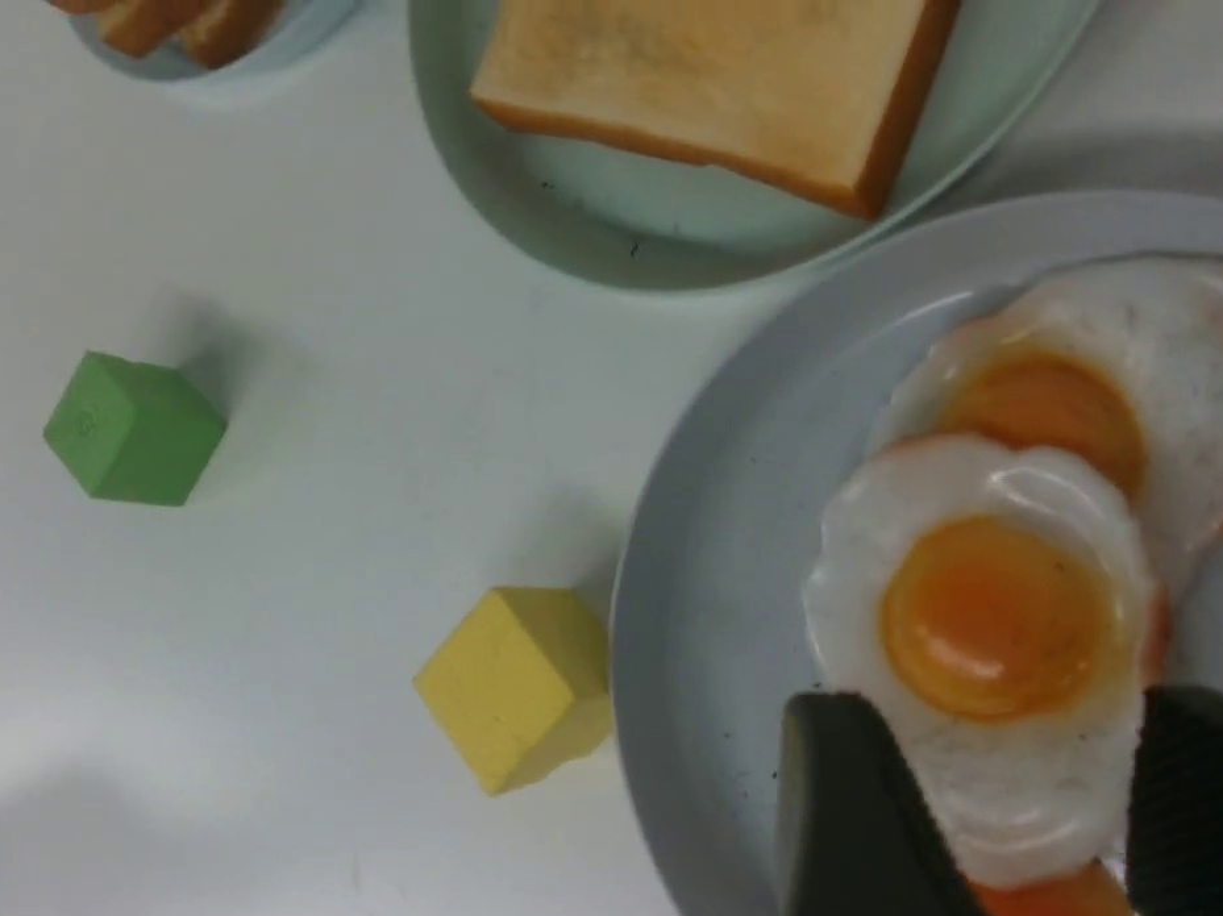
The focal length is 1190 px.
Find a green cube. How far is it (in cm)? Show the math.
Position in the image: (134, 428)
Edges: (63, 395), (203, 469)
Size in the image = sqrt((203 - 63)^2 + (469 - 395)^2) = 158 px
Physical size: about 4.9 cm
Distance = focal length * physical size / size in the image = 1190 * 4.9 / 158 = 36.9 cm
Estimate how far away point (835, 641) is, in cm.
25.2
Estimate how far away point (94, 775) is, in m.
0.41
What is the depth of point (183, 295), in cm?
40.7
